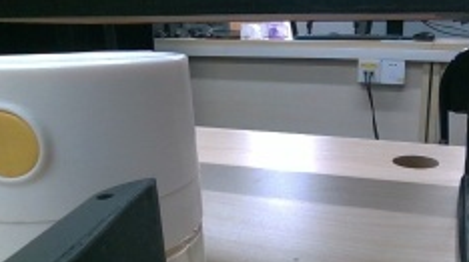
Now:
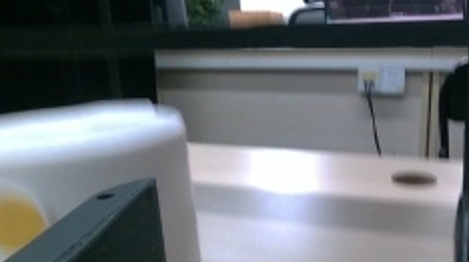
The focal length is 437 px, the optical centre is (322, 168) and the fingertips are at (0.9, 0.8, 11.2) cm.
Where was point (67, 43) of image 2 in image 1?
[65, 8]
